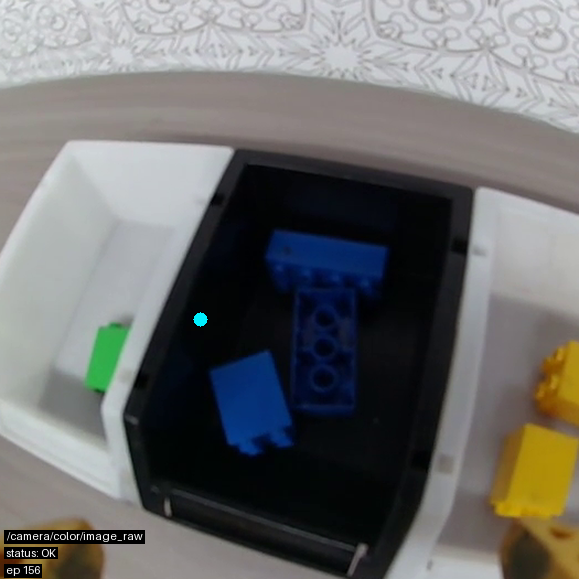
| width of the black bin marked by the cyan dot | 0.12 metres |
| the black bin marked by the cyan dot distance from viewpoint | 0.21 metres |
